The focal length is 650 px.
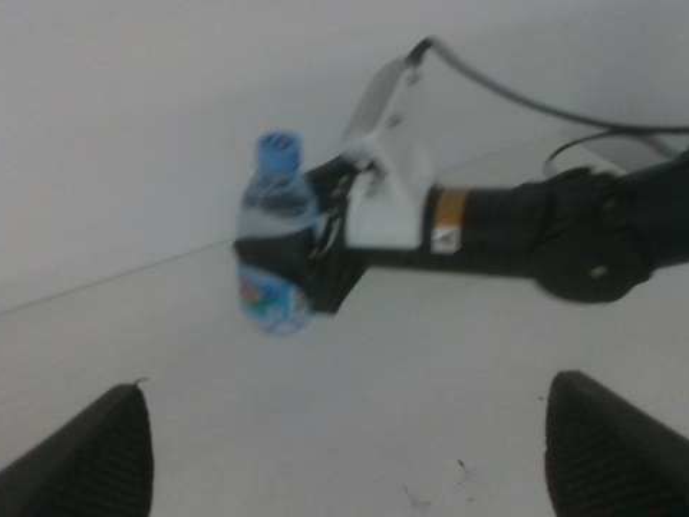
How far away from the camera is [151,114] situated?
595 mm

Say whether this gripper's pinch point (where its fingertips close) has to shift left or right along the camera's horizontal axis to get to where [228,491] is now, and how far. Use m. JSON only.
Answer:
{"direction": "left", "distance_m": 0.090}

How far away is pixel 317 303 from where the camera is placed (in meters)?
0.453

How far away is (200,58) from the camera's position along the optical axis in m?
0.587

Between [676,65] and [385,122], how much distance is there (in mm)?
685

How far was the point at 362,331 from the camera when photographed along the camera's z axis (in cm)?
62.1

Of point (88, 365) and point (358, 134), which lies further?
point (88, 365)

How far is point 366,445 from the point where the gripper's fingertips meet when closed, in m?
0.422

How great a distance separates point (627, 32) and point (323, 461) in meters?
0.695

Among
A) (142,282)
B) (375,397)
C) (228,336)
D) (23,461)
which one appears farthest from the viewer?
(142,282)

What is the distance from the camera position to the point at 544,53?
81.0 cm

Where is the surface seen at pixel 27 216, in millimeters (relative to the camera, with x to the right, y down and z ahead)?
(-290, -39, 594)

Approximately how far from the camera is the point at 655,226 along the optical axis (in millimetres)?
343

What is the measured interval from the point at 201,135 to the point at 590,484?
58.3 centimetres

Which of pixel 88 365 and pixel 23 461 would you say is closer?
pixel 23 461

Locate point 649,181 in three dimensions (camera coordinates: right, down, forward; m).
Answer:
(0.162, -0.041, 0.349)

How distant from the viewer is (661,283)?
67.7cm

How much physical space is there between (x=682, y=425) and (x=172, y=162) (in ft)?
1.681

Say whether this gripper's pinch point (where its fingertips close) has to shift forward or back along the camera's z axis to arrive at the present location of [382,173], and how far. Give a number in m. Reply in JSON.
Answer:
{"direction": "forward", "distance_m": 0.272}

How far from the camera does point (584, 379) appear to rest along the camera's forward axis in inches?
4.42

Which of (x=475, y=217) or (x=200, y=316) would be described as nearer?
(x=475, y=217)

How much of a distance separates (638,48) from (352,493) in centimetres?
73.0

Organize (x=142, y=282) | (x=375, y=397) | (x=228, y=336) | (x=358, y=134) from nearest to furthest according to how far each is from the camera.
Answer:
(x=358, y=134)
(x=375, y=397)
(x=228, y=336)
(x=142, y=282)

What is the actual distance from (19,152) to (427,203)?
14.41 inches

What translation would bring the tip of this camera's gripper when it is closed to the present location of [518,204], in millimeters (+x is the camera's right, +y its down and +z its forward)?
(102, -61, 272)

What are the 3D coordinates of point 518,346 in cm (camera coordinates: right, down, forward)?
(16.2, 8.2, 60.7)

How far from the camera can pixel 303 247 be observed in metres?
0.427
